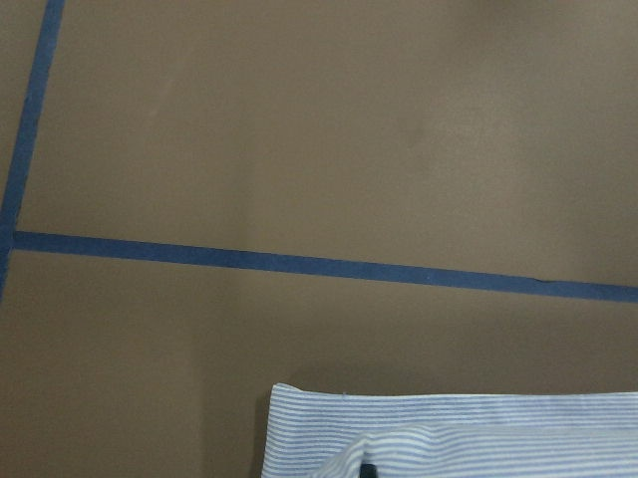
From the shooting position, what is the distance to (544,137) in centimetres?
29.7

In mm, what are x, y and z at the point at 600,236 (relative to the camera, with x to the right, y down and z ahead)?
(175, -3, 288)

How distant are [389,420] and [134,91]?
232mm

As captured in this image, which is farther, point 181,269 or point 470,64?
point 470,64

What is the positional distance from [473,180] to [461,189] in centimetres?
1.0

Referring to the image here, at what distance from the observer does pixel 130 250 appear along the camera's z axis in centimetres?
25.3

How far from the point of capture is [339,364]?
25.3 cm

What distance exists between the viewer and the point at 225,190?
26.6 cm

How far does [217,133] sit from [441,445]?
20.3 centimetres

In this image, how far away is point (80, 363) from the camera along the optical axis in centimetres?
23.8

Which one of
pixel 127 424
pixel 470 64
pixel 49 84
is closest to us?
pixel 127 424

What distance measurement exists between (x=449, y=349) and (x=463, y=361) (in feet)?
0.034

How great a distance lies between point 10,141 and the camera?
0.256 m

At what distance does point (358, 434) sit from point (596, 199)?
0.208 meters

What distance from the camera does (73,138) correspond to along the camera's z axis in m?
0.261

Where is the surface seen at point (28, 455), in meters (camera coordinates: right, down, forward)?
(-0.144, 0.106, 0.228)

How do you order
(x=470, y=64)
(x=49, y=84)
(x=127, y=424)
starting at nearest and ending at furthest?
(x=127, y=424)
(x=49, y=84)
(x=470, y=64)

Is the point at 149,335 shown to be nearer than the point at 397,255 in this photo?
Yes

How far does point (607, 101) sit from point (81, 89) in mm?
332

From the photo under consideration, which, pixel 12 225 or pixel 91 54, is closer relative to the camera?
pixel 12 225

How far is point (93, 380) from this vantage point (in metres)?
0.238

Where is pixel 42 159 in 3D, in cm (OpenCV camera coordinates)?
(-15.4, -4.6, 25.6)

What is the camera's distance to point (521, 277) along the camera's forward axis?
0.907ft
